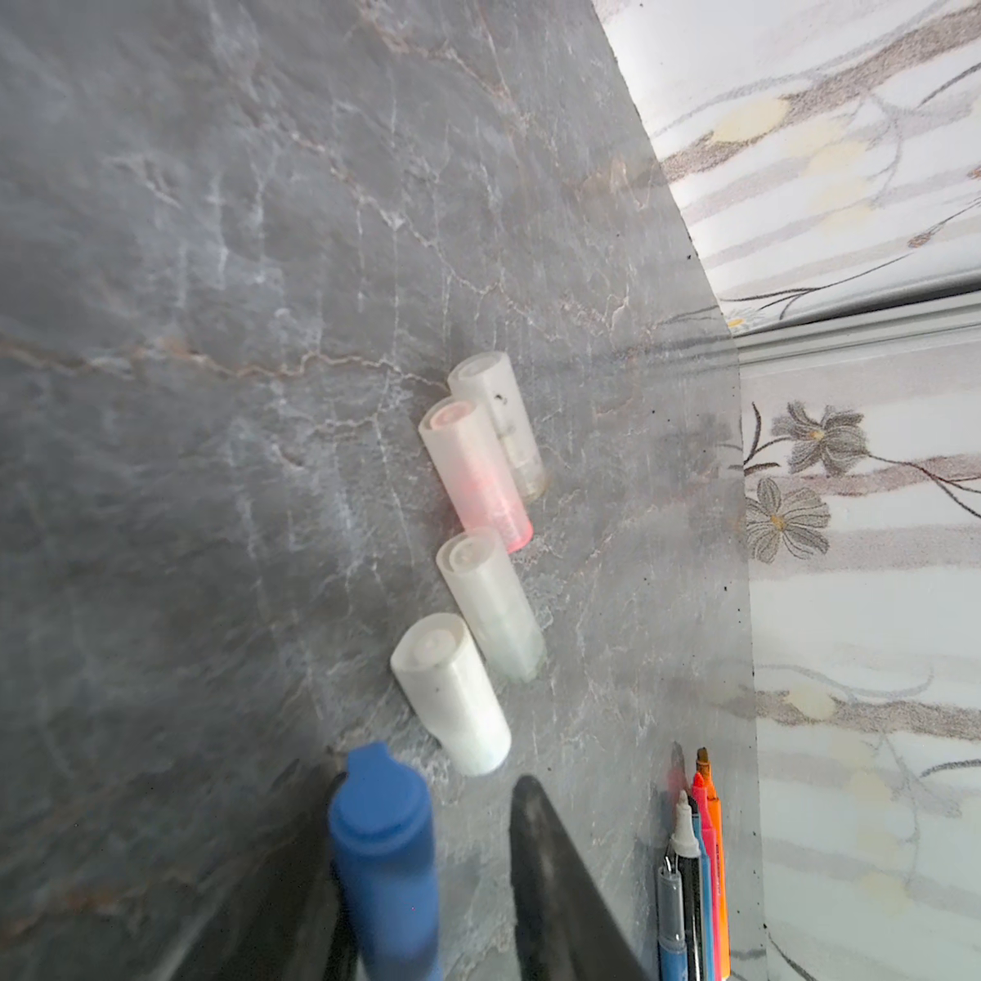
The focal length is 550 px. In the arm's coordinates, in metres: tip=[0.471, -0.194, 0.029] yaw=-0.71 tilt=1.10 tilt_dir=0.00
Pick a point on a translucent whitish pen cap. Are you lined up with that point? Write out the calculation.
Translucent whitish pen cap: at (438, 665)
Going straight down, the gripper lands at: (369, 780)
Error right in the image ≈ 0.005 m
Error up in the image ≈ 0.020 m
Image right, in the arm's axes = (cos(yaw), sin(yaw)) = (cos(-0.71), sin(-0.71)) = (0.758, -0.652)
Image up, in the arm's axes = (-sin(yaw), cos(yaw)) = (0.652, 0.758)
Move = error right · image right + error up · image up = 0.005 · (0.758, -0.652) + 0.020 · (0.652, 0.758) = (0.017, 0.012) m
New position = tip + move = (0.471, -0.194) + (0.017, 0.012) = (0.488, -0.182) m
Distance to move = √(0.017² + 0.012²) = 0.021 m
Lined up (within 0.02 m)? 0.021 ≥ 0.02, so no
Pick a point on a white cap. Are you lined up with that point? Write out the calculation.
White cap: at (454, 427)
Going straight down, the gripper lands at: (369, 780)
Error right in the image ≈ 0.013 m
Error up in the image ≈ 0.065 m
Image right, in the arm's axes = (cos(yaw), sin(yaw)) = (cos(-0.71), sin(-0.71)) = (0.758, -0.652)
Image up, in the arm's axes = (-sin(yaw), cos(yaw)) = (0.652, 0.758)
Move = error right · image right + error up · image up = 0.013 · (0.758, -0.652) + 0.065 · (0.652, 0.758) = (0.052, 0.041) m
New position = tip + move = (0.471, -0.194) + (0.052, 0.041) = (0.523, -0.153) m
Distance to move = √(0.052² + 0.041²) = 0.066 m
Lined up (within 0.02 m)? 0.066 ≥ 0.02, so no
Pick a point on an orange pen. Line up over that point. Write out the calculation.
Orange pen: at (705, 768)
Going straight down, the gripper lands at: (369, 780)
Error right in the image ≈ 0.288 m
Error up in the image ≈ -0.069 m (measured parallel to the ground, though from here the point appears above the landing spot)
Image right, in the arm's axes = (cos(yaw), sin(yaw)) = (cos(-0.71), sin(-0.71)) = (0.758, -0.652)
Image up, in the arm's axes = (-sin(yaw), cos(yaw)) = (0.652, 0.758)
Move = error right · image right + error up · image up = 0.288 · (0.758, -0.652) + (-0.069) · (0.652, 0.758) = (0.173, -0.240) m
New position = tip + move = (0.471, -0.194) + (0.173, -0.240) = (0.644, -0.434) m
Distance to move = √(0.173² + (-0.240)²) = 0.296 m
Lined up before moving (within 0.02 m)? 0.296 ≥ 0.02, so no
